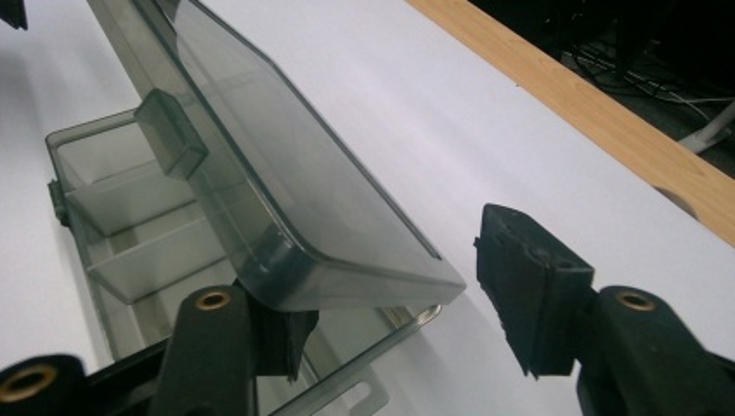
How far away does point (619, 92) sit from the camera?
148.9 cm

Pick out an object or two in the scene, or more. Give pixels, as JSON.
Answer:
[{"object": "lid", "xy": [286, 174]}]

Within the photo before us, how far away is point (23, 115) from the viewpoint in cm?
27.1

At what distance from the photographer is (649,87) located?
151.3 centimetres

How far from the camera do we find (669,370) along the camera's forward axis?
5.1cm

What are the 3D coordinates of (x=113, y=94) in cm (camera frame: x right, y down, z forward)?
(-19.8, -8.9, 29.2)

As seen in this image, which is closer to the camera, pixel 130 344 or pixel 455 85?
pixel 130 344

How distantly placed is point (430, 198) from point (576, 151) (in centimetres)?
13.3

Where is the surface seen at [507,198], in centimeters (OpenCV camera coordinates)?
(9.8, -0.6, 26.4)

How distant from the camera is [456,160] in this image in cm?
28.1

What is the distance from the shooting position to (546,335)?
0.074 m

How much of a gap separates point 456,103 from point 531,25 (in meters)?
1.434

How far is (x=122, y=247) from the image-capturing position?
0.217m

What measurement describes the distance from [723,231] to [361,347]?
291 mm

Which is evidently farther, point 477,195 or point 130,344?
point 477,195

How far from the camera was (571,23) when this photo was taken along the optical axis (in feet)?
5.034

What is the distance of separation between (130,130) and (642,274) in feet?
1.086

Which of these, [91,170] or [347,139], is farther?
[347,139]
